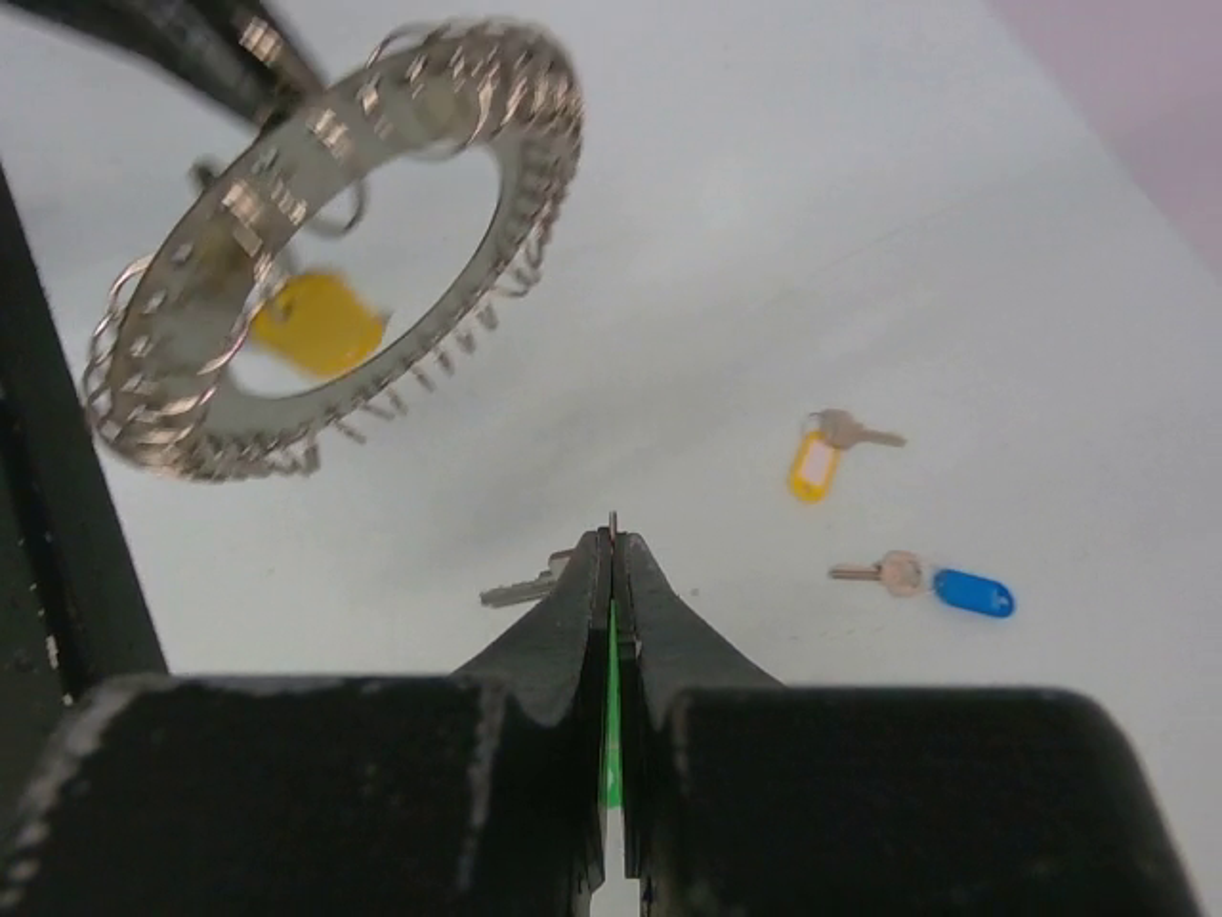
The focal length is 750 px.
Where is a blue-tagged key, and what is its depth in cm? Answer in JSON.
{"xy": [974, 593], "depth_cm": 41.0}
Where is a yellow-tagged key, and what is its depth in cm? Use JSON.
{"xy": [812, 472], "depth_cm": 42.5}
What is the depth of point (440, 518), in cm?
39.4
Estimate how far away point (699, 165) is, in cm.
50.1
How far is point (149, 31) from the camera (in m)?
0.114
